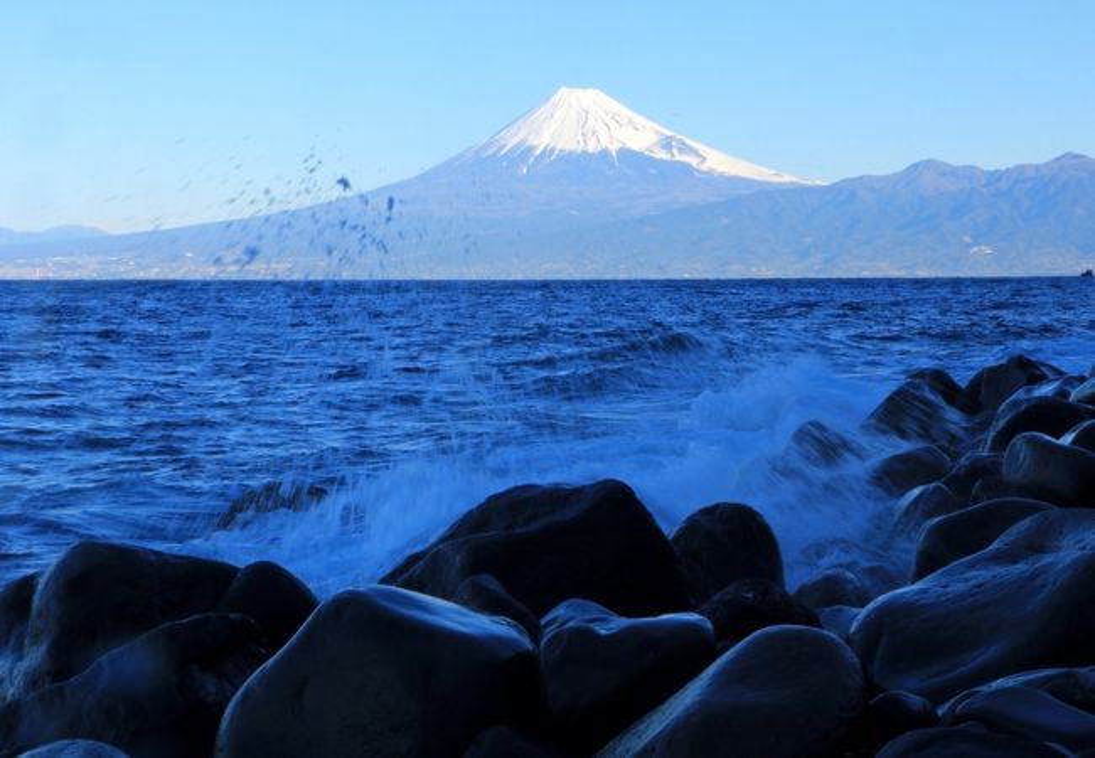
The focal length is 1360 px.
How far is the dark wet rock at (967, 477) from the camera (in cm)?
709.8
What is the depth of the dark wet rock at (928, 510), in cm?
711.7
